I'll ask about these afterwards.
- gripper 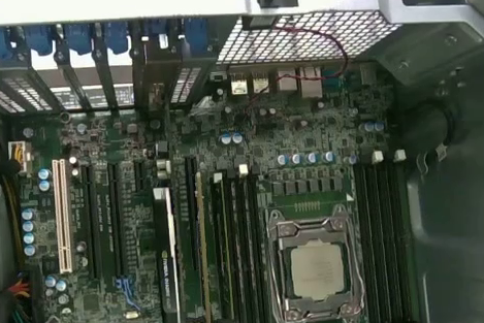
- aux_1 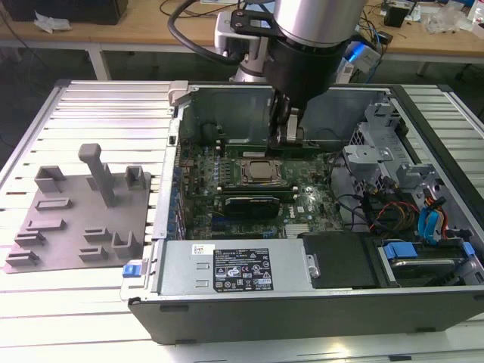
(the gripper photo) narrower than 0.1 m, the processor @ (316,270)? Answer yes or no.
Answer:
yes
